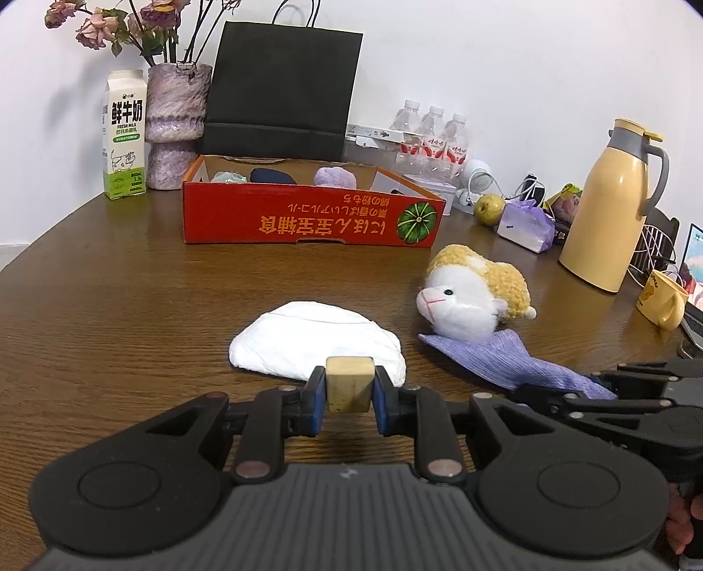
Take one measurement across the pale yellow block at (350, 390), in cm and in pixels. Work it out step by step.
Physical size: about 2.5 cm
Endpoints: (350, 356), (350, 412)
Apparent size = 412 - 356 = 56 px
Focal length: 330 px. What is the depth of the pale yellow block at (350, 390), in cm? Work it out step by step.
Distance from the camera = focal length * physical size / apparent size = 330 * 2.5 / 56 = 14.7 cm
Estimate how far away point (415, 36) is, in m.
0.56
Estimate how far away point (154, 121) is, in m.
0.44
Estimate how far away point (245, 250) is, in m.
0.34
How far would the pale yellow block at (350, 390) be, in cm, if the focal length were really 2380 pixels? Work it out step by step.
Distance from the camera = focal length * physical size / apparent size = 2380 * 2.5 / 56 = 106.2 cm
